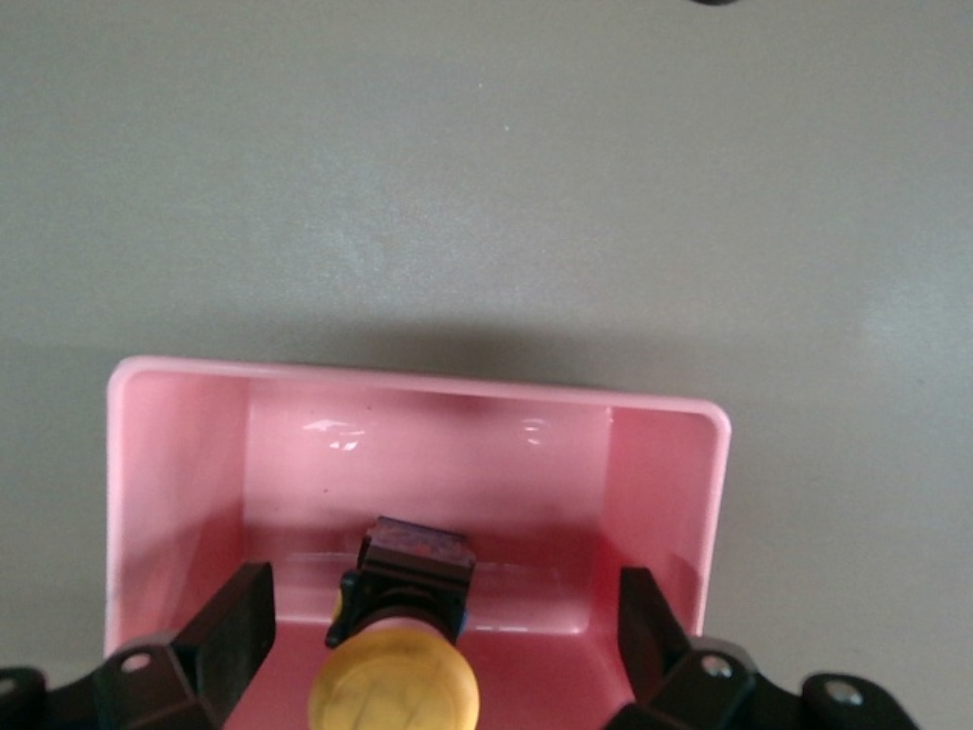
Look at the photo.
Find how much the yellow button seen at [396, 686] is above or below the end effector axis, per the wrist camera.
0.7cm down

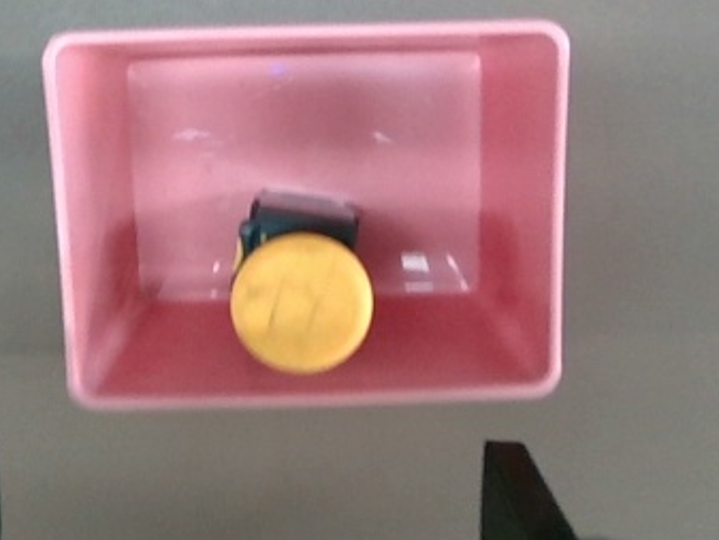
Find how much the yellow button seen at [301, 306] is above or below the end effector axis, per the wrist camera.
1.3cm up

